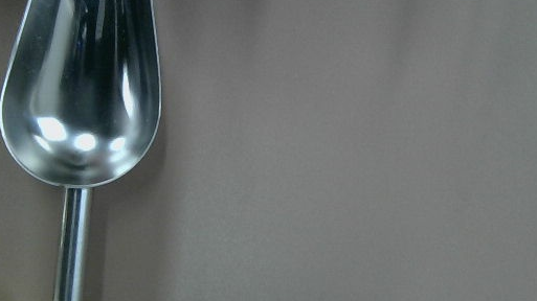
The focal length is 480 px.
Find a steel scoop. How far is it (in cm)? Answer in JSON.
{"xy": [79, 118], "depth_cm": 30.2}
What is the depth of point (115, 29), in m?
0.307
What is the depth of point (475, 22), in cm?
33.5
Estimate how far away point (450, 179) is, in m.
0.353
